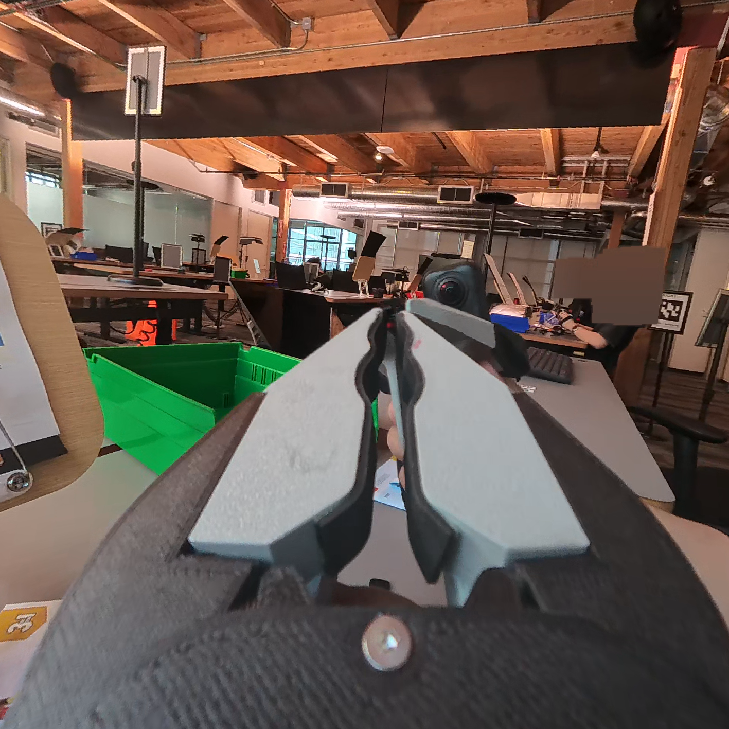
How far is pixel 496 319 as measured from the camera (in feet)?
9.042

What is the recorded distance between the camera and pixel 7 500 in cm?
28.1

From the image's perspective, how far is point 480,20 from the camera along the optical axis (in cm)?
335.6

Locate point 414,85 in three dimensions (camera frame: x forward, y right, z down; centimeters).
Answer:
(388.2, 50.8, -268.8)

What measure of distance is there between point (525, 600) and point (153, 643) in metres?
0.050

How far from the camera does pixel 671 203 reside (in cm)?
291.7

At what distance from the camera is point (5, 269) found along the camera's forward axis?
323 millimetres

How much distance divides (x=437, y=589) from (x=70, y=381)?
1.047 ft

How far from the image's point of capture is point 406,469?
8.2cm

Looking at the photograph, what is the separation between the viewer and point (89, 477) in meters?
0.427

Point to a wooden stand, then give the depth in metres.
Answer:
[32,340], 0.323 metres

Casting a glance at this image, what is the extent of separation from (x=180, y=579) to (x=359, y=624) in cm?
2.8

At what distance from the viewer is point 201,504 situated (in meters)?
0.073

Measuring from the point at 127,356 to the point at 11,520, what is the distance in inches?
9.25

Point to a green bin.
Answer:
(165,389)

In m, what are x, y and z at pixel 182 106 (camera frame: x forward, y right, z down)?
(5.066, -2.142, -3.107)

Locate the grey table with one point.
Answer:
[588, 426]
